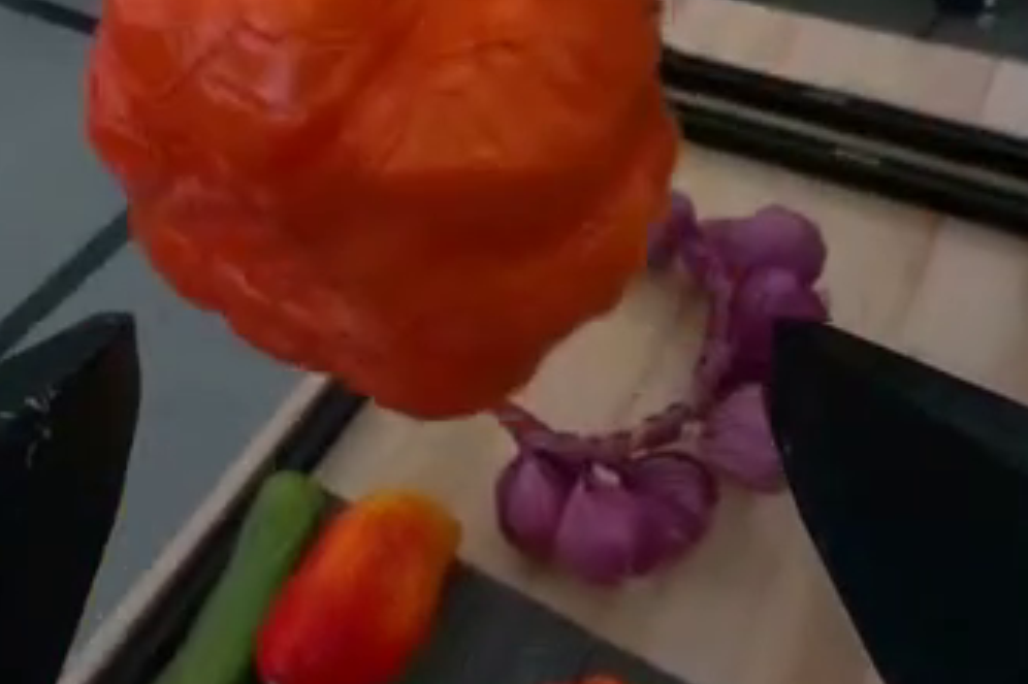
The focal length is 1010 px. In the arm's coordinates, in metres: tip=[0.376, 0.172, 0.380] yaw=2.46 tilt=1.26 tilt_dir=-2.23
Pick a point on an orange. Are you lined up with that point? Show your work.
Orange: at (376, 94)
Spot straight below the gripper: below the image
Gap right in the image ≈ -0.008 m
Gap up in the image ≈ 0.014 m
Image right, in the arm's axes = (cos(yaw), sin(yaw)) = (cos(2.46), sin(2.46)) = (-0.777, 0.630)
Image up, in the arm's axes = (-sin(yaw), cos(yaw)) = (-0.630, -0.777)
Move = gap right · image right + gap up · image up = -0.008 · (-0.777, 0.630) + 0.014 · (-0.630, -0.777) = (-0.003, -0.016) m
Goal = tip + move = (0.376, 0.172) + (-0.003, -0.016) = (0.373, 0.156) m
Distance to move = √((-0.003)² + (-0.016)²) = 0.016 m
Lined up (within 0.02 m)? 0.016 < 0.02, so yes
